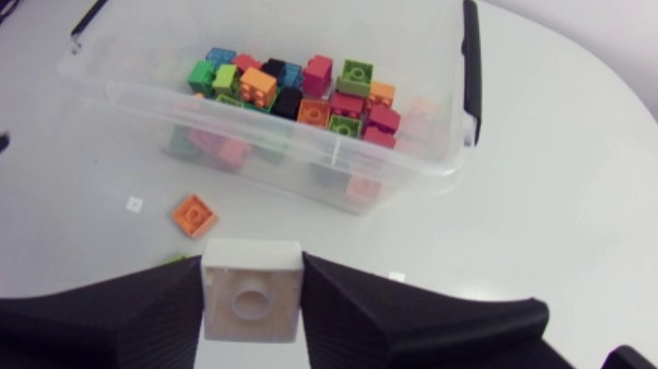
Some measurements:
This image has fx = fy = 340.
I'd like the distance from the camera to point column 404, row 111. Roughly is fine. Answer in a sentence.
Answer: The camera sees point column 404, row 111 at a depth of 34 centimeters.
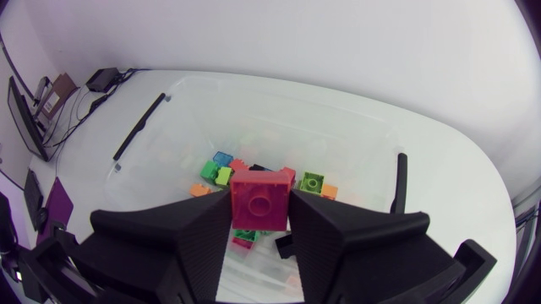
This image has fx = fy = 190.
I'd like the distance from the camera to the square red duplo brick seen at column 261, row 201. Roughly is fine. Answer in a sentence.
Answer: The camera sees the square red duplo brick seen at column 261, row 201 at a depth of 10 centimeters.
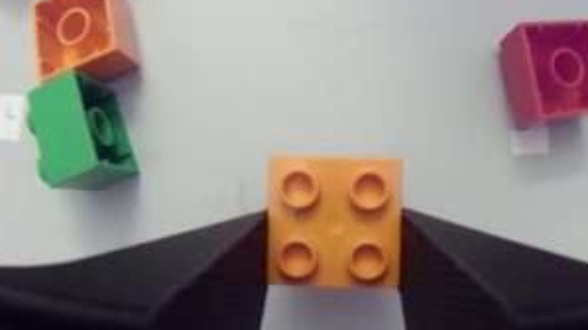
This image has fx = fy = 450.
I'd like the distance from the camera to the orange duplo brick seen at column 335, row 219. Roughly is fine. Answer in a sentence.
Answer: The camera sees the orange duplo brick seen at column 335, row 219 at a depth of 10 centimeters.
